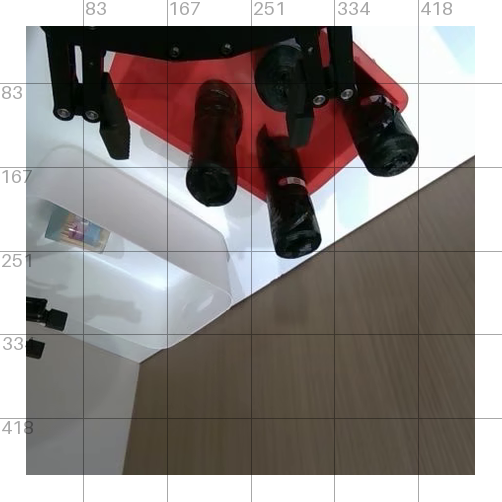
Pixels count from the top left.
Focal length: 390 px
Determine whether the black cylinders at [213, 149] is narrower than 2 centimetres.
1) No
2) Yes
1
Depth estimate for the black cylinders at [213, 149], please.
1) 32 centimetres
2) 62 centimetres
1
